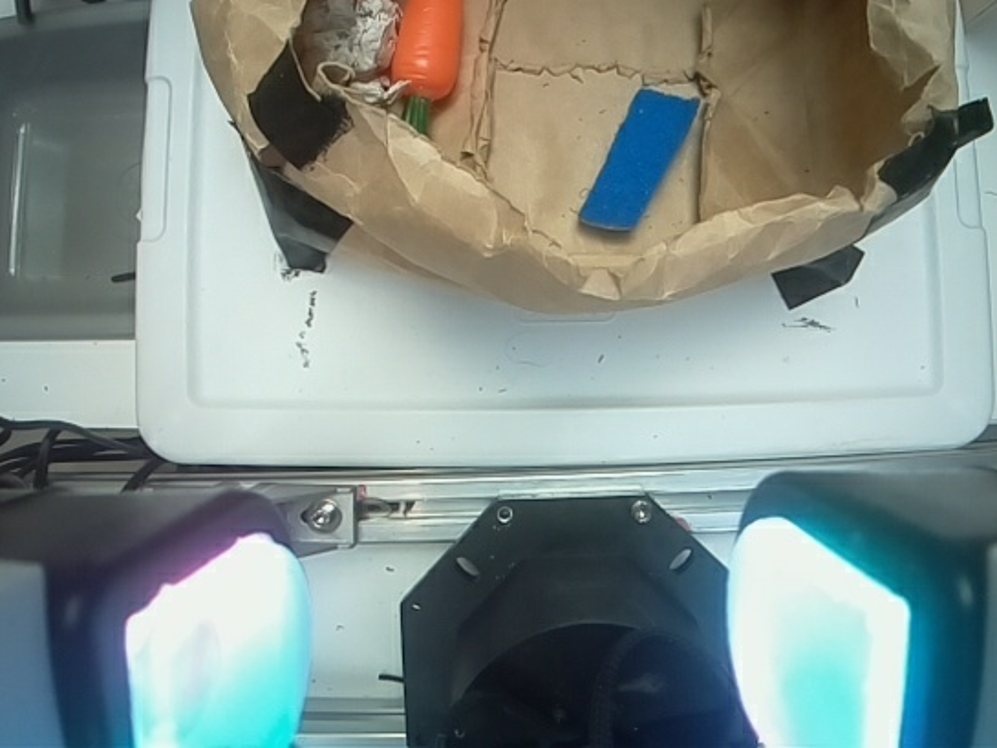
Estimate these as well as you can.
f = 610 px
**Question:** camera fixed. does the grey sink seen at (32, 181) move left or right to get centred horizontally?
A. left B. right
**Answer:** B

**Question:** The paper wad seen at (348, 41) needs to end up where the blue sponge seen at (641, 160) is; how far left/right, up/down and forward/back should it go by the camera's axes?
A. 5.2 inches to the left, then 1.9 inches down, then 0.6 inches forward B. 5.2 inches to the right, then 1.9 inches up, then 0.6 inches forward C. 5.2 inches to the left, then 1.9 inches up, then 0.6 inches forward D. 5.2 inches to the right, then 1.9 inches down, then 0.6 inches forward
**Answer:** D

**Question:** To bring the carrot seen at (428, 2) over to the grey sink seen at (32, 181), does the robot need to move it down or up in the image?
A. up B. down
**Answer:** B

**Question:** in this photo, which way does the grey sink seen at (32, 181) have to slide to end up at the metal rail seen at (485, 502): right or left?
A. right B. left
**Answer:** A

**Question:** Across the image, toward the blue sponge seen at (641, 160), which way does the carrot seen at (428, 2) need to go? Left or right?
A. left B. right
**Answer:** B

